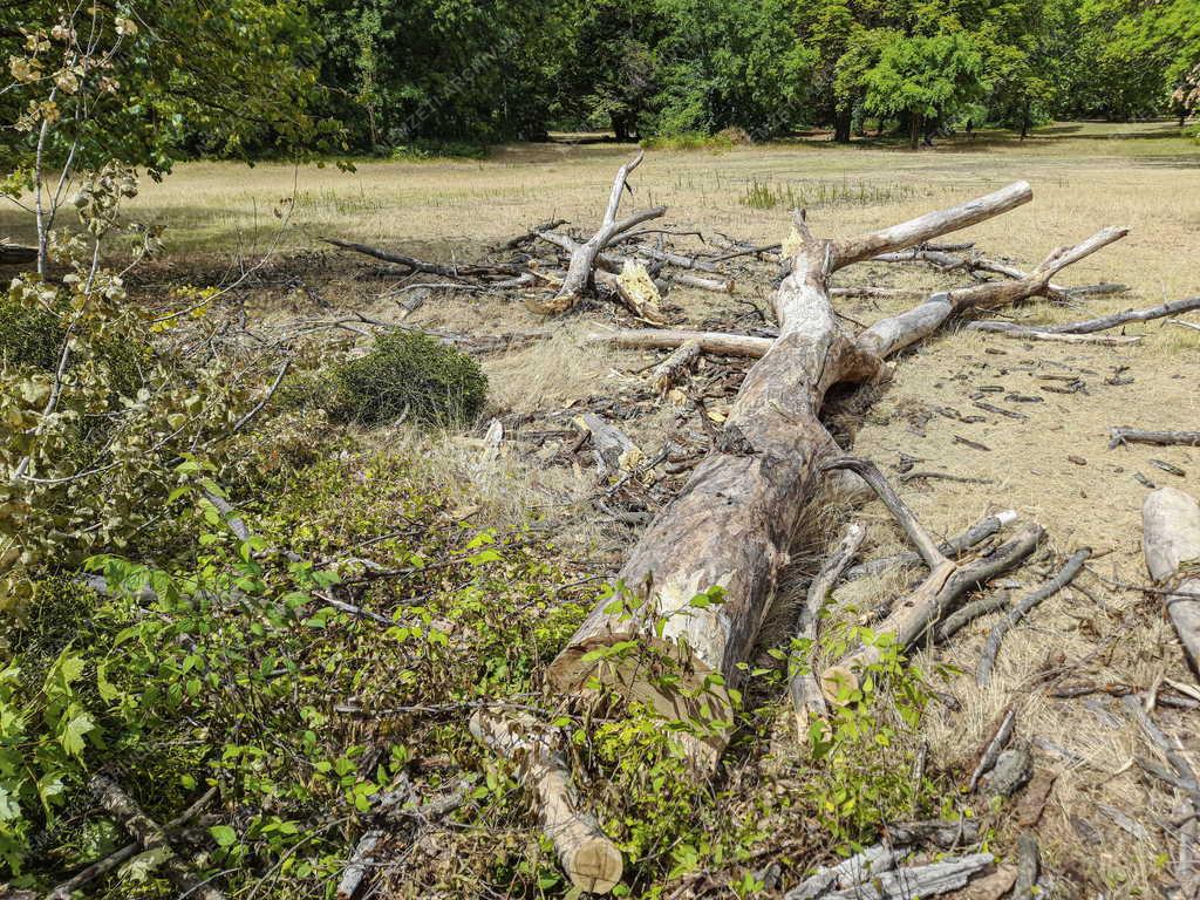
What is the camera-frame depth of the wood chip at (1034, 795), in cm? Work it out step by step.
Edge pixels: (1045, 770), (1022, 828)
Real size across the line of sight: about 21.7 cm
Size in the image = sqrt((1045 - 1022)^2 + (828 - 770)^2) = 62 px
Focal length: about 750 px
Depth = focal length * real size / size in the image = 750 * 21.7 / 62 = 262.5 cm
